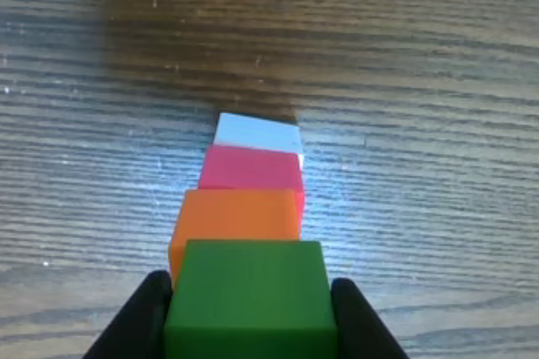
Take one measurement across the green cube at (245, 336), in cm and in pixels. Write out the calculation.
Actual size ~ 2.4 cm
Endpoints: (165, 336), (335, 336)
Apparent size = 335 - 165 = 170 px
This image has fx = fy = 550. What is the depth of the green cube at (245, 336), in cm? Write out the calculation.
Distance from the camera = focal length * actual size / apparent size = 550 * 2.4 / 170 = 7.8 cm
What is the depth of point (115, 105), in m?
0.18
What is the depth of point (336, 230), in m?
0.19
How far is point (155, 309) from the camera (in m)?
0.08
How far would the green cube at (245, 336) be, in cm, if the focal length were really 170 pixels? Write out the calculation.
Distance from the camera = focal length * actual size / apparent size = 170 * 2.4 / 170 = 2.4 cm
